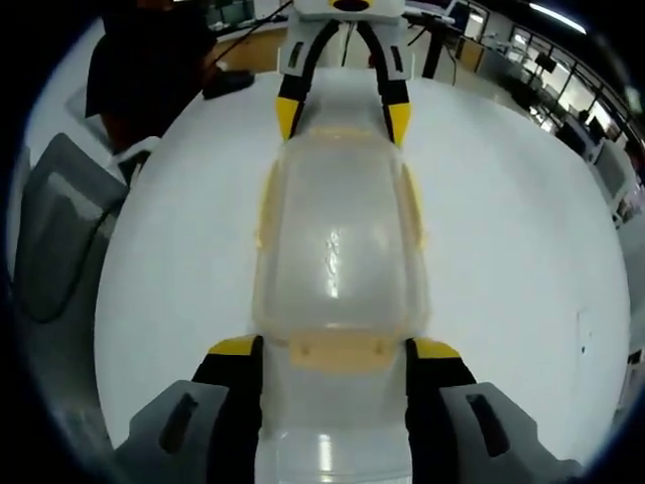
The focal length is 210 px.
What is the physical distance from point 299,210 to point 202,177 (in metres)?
0.118

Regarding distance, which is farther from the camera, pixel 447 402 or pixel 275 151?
pixel 275 151

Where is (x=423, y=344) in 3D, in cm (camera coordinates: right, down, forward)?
(4.5, 4.8, 9.0)

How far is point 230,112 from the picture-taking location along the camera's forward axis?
0.229m

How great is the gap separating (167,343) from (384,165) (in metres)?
0.226

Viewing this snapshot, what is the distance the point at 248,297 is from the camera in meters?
0.131

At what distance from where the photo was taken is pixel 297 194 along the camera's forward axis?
154 millimetres

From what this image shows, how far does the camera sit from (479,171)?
7.20 inches

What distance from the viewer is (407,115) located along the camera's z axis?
15.6 centimetres

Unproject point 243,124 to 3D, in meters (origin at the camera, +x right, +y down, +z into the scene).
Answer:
(-0.107, -0.145, 0.212)

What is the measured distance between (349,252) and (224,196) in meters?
0.119

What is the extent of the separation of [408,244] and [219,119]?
27.9 cm

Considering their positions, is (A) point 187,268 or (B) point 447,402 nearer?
(B) point 447,402

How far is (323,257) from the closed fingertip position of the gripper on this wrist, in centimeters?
5.1

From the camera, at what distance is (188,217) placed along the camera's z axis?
0.519ft

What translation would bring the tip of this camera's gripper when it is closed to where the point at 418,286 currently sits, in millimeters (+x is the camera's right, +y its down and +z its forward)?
(46, -28, 3)

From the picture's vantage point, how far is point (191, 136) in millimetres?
211

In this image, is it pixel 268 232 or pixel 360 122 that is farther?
pixel 360 122

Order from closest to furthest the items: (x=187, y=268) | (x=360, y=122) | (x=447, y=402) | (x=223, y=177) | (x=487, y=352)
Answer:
(x=447, y=402)
(x=487, y=352)
(x=187, y=268)
(x=223, y=177)
(x=360, y=122)

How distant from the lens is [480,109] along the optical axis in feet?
0.844

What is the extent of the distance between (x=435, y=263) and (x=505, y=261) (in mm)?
76

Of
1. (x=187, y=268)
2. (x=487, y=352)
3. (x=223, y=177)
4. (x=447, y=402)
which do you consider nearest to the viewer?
(x=447, y=402)

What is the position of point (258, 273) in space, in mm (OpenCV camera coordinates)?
(-49, 19, 135)

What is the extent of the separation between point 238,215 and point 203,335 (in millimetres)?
96

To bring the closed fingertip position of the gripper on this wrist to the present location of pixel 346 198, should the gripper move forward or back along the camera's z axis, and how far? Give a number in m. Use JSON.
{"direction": "forward", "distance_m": 0.024}

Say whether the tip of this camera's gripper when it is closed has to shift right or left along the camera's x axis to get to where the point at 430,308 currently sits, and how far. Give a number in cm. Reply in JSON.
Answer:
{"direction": "right", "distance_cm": 5.5}

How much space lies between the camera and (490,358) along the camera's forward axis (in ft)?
0.360
